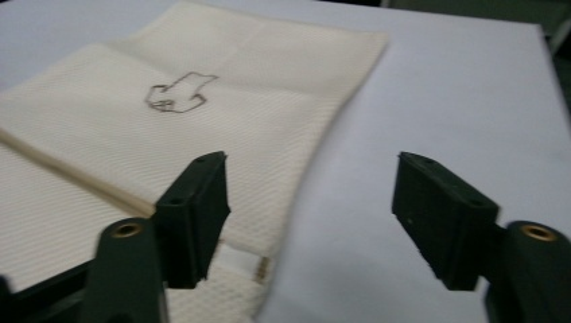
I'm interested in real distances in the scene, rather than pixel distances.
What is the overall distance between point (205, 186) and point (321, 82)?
222mm

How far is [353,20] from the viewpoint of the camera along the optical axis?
0.37m

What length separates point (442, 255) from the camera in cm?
7.7

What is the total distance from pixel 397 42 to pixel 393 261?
0.885ft

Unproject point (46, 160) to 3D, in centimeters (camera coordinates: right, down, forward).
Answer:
(-17.7, 0.0, 21.5)

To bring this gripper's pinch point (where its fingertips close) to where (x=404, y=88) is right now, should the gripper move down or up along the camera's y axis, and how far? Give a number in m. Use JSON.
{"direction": "up", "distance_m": 0.074}

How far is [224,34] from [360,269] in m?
0.31

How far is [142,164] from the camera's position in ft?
0.68

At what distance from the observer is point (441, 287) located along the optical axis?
0.483 ft

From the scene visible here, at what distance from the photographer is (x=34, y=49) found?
347mm

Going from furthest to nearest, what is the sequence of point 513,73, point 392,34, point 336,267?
point 392,34 > point 513,73 > point 336,267

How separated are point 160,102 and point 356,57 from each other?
0.20 m

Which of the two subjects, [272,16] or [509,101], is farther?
[272,16]

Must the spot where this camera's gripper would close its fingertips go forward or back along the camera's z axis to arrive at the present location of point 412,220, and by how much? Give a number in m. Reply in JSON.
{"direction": "back", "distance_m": 0.021}

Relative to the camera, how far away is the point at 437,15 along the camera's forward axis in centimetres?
38.6

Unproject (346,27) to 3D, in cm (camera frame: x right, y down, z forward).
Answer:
(7.6, -16.5, 36.0)

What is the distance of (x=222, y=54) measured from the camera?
0.32 meters

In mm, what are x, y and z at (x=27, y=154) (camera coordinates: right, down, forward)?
(-198, -5, 223)

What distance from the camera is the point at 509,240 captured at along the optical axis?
2.52 inches

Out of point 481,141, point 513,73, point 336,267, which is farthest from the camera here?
point 513,73

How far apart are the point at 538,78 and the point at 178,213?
35.2cm

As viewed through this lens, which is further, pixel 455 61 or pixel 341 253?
pixel 455 61

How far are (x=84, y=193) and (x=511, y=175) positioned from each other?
0.942 feet

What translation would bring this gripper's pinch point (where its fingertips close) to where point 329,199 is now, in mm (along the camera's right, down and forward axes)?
(19, 18, 74)

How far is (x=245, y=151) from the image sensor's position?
218 millimetres

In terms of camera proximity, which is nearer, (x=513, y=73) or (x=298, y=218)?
(x=298, y=218)

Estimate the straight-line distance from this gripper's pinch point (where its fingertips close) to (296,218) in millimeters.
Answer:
71
